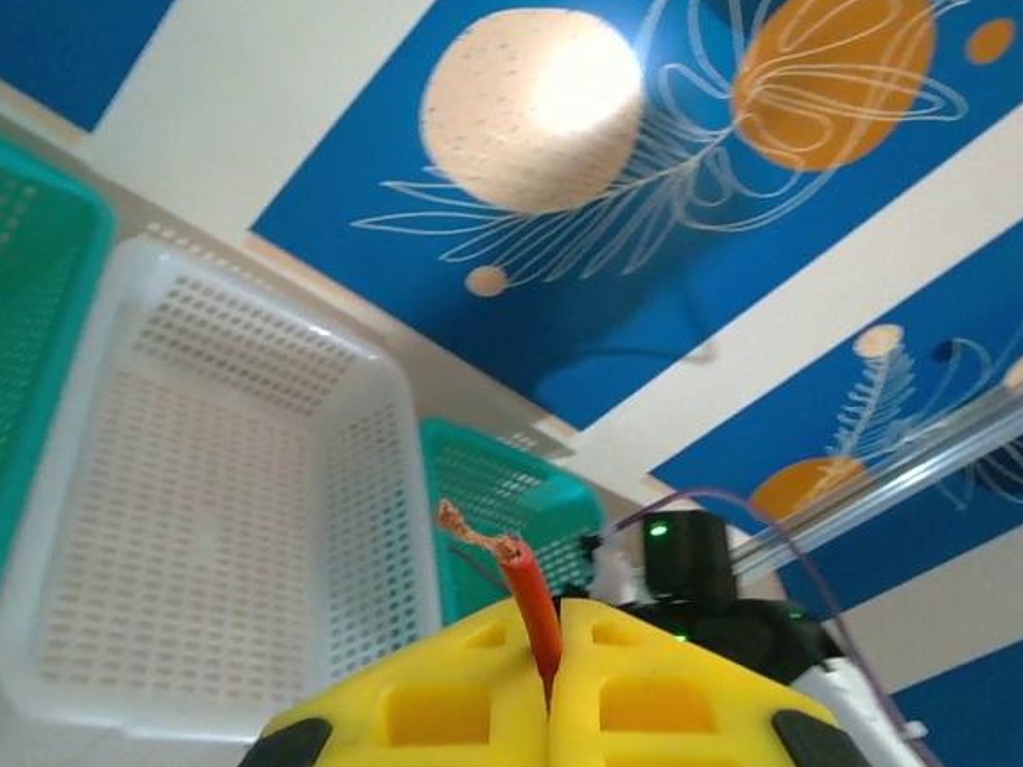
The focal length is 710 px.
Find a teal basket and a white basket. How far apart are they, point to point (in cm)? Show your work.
Teal basket: pixel (40, 233), depth ≈ 50.0 cm
White basket: pixel (223, 552), depth ≈ 52.5 cm
Offset across the image ≈ 26.4 cm
Depth offset = 52.5 − 50.0 = 2.5 cm
Distance = √(offset across the image² + depth offset²) = √(26.4² + 2.5²) = 26.5 cm
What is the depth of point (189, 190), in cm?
54.9
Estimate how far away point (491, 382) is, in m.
0.74
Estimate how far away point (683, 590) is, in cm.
53.9
